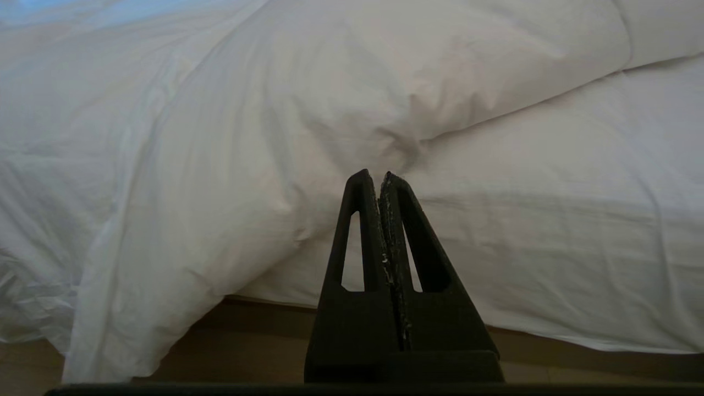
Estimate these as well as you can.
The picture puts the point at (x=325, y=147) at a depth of 33.4 cm.
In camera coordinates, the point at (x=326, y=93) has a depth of 33.4 cm.
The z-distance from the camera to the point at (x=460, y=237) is 39.4 cm.
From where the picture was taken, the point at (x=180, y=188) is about 35.7 cm away.
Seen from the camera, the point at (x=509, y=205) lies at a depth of 37.0 cm.
